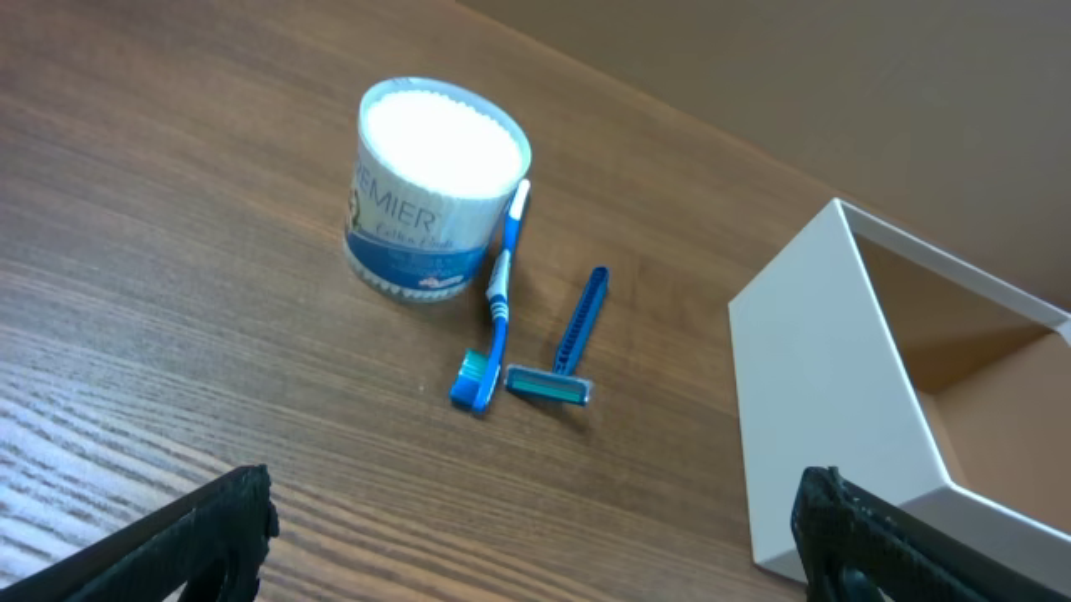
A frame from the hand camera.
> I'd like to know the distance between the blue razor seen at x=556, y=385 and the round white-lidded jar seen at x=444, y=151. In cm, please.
12.3
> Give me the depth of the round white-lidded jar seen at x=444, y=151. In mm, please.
247
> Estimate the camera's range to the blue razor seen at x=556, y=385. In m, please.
0.268
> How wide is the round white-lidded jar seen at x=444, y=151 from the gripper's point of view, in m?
0.070
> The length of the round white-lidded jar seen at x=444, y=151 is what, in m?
0.108
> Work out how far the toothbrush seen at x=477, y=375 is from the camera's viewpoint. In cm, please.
25.9
